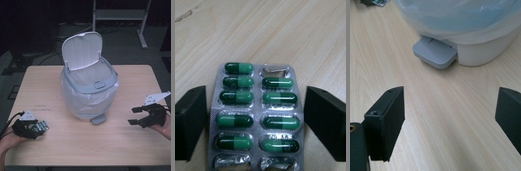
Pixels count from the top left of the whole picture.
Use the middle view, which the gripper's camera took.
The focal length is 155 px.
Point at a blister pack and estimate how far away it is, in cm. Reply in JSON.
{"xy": [255, 117], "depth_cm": 9.6}
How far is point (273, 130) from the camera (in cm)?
9.4
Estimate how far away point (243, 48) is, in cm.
12.7
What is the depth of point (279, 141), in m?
0.089
